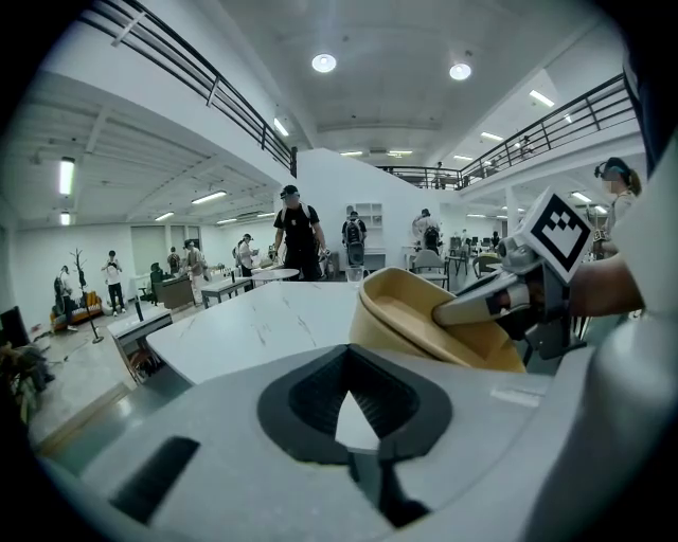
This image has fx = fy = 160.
Between point (245, 364) and point (352, 402), the lens is nearest to point (352, 402).
Between point (299, 187) and point (432, 262), the lens is nearest to point (432, 262).
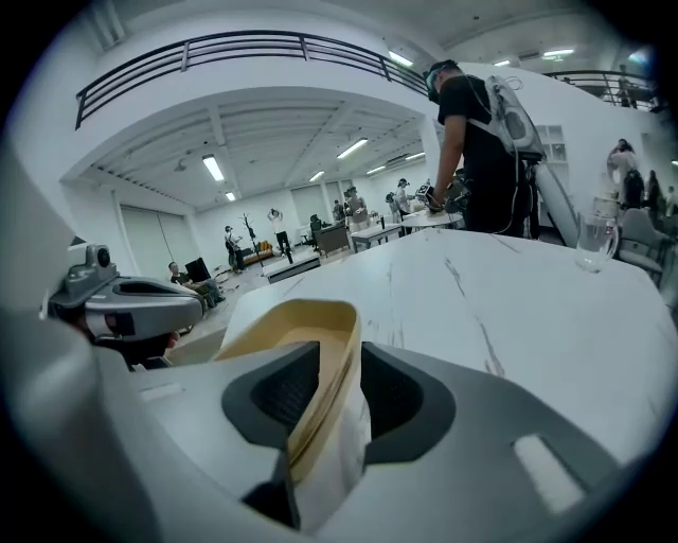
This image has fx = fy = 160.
Between point (482, 315) and point (271, 125), the lens is nearest to point (482, 315).
Between point (397, 259) and point (315, 170), the lens is nearest to point (397, 259).
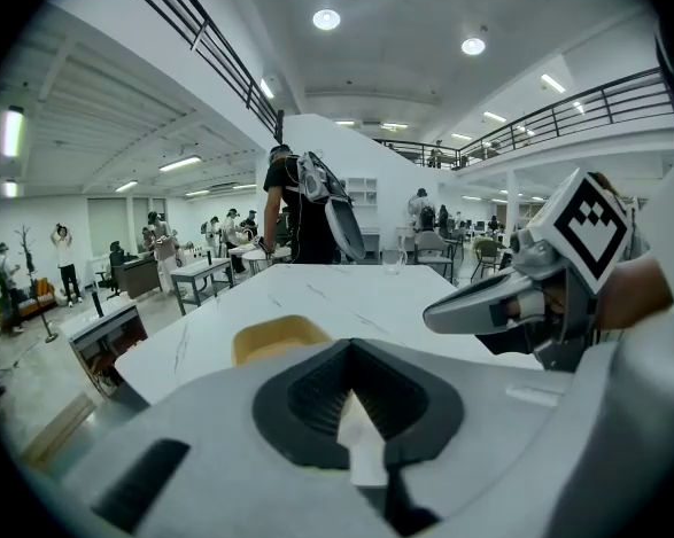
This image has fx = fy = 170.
Between point (380, 154) and point (206, 140), the lens is nearest to point (206, 140).
Between point (458, 163) and point (314, 278), the lens is nearest to point (314, 278).
